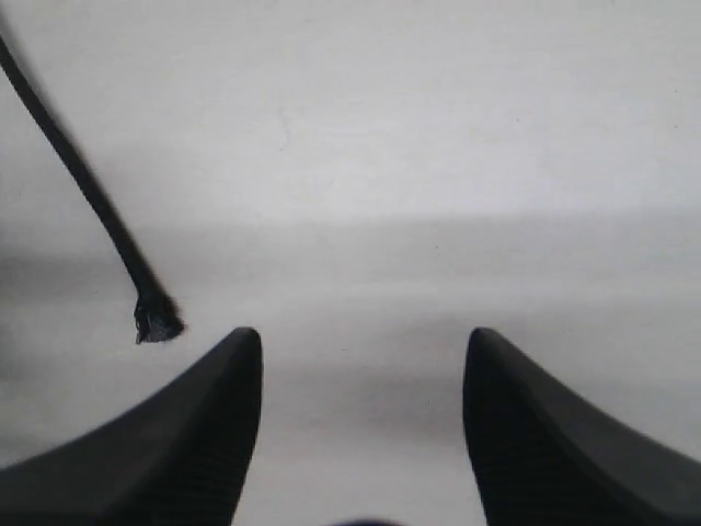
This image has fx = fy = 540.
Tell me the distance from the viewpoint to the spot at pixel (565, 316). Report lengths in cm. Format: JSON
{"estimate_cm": 21.2}

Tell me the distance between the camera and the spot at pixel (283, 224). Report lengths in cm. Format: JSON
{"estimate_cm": 23.4}

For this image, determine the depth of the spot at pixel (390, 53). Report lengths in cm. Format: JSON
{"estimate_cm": 22.0}

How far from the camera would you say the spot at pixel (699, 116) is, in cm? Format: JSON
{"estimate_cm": 19.9}

